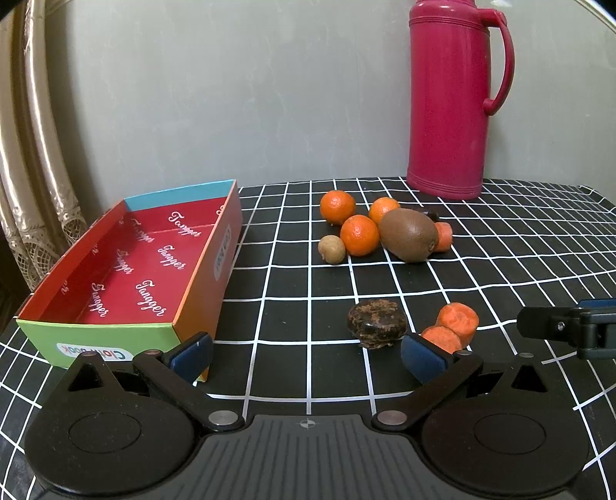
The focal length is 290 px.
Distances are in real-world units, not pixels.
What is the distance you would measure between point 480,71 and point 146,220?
518mm

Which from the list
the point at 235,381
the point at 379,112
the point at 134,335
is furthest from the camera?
the point at 379,112

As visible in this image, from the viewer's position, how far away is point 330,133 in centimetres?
46.9

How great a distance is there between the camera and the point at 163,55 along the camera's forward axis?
1.212 feet

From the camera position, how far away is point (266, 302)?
0.241 m

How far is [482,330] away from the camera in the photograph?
0.194 meters

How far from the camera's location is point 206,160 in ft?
1.618

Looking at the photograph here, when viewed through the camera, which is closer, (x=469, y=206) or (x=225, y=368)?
(x=225, y=368)

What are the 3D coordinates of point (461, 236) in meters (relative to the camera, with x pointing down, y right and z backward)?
(-0.035, 0.185, -0.308)

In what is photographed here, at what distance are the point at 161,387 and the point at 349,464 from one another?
0.057 meters

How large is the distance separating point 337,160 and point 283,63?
0.670 ft

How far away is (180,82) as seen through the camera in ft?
1.324

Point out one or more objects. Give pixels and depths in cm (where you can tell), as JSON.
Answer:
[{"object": "empty red cardboard box", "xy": [127, 265], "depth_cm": 29.6}, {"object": "small tan fruit", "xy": [332, 249], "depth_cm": 26.9}, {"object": "tall pink thermos jug", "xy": [449, 96], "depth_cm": 31.5}, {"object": "brown kiwi", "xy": [408, 235], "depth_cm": 25.4}, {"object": "dark wrinkled fruit", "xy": [376, 323], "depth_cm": 17.7}, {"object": "curtain", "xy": [31, 154]}]

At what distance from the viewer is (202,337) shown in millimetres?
124

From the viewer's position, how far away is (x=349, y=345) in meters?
0.199

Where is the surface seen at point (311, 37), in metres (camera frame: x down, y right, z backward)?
(-0.382, 0.007, -0.369)

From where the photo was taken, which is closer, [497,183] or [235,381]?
[235,381]
